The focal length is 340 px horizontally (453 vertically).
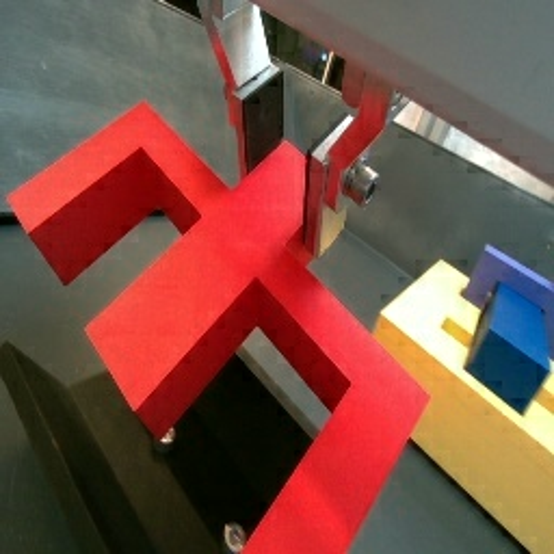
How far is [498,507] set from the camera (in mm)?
212

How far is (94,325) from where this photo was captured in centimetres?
11.1

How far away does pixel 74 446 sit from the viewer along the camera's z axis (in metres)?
0.127

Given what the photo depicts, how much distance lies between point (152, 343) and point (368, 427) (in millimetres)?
70

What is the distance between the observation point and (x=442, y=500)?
0.214 m

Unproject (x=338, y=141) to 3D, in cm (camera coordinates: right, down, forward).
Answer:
(2.2, -3.2, 10.8)

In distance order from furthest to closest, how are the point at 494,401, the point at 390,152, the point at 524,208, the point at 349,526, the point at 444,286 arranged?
1. the point at 390,152
2. the point at 524,208
3. the point at 444,286
4. the point at 494,401
5. the point at 349,526

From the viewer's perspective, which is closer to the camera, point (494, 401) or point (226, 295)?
point (226, 295)

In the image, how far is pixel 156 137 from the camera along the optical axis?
14.9 centimetres

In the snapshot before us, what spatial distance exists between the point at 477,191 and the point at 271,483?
1.444ft

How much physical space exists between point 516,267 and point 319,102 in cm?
37.8

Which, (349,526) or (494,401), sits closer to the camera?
(349,526)

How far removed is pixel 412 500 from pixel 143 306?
0.185 metres

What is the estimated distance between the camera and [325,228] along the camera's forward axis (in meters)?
0.130

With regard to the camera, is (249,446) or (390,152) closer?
(249,446)

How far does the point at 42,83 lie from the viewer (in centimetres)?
28.5

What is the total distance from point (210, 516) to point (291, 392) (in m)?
0.098

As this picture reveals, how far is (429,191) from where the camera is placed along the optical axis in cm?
48.8

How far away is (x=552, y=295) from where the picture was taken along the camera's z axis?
0.301 m

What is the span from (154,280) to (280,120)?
0.075 metres

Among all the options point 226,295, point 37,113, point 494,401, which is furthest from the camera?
point 37,113

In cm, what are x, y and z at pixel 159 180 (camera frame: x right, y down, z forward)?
(-5.0, -3.2, 15.1)

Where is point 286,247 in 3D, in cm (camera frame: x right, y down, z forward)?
(0.6, -0.8, 12.8)
